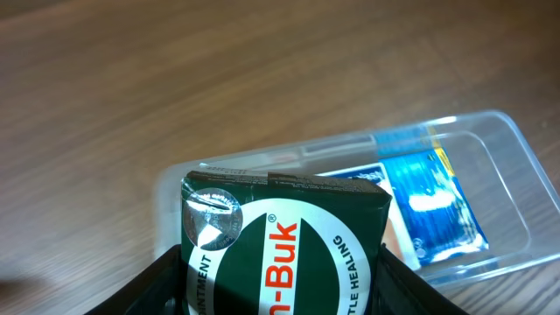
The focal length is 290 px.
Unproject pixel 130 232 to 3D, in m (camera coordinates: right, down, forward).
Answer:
(-0.156, 0.077, 0.295)

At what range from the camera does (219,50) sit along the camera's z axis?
388 mm

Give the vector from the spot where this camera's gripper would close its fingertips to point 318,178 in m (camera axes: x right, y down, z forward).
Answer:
(0.014, -0.027, 0.001)

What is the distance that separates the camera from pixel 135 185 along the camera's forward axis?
313 mm

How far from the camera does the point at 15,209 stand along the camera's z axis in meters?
0.296

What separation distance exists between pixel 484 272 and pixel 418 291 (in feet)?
1.036

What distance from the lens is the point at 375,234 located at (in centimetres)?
8.2

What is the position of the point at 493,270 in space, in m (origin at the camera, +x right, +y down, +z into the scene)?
(0.229, 0.121, 0.302)

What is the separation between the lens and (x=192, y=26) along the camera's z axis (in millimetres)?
401

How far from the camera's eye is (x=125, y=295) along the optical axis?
6.1 centimetres

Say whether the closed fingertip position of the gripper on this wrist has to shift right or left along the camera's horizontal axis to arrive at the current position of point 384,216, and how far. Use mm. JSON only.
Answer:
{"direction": "right", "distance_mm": 31}

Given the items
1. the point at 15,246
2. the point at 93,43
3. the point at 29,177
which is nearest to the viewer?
the point at 15,246

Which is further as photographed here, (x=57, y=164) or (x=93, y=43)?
(x=93, y=43)

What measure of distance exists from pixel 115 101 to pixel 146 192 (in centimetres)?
12.9

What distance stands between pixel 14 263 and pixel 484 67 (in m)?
0.618

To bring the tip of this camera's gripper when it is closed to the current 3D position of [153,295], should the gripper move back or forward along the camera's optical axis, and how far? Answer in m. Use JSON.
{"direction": "back", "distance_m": 0.027}

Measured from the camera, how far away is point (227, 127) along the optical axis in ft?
1.136

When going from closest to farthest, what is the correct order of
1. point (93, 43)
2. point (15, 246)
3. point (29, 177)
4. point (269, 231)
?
point (269, 231)
point (15, 246)
point (29, 177)
point (93, 43)

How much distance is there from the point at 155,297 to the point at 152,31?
1.355 feet

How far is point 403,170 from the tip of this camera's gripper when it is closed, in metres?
0.239

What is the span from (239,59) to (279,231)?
34.7 cm

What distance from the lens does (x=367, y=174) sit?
290 millimetres

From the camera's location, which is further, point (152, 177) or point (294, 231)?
point (152, 177)

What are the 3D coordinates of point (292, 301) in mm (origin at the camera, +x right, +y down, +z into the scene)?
(3, 41, 82)

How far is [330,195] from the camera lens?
3.20 inches

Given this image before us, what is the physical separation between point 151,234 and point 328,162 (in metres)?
0.199
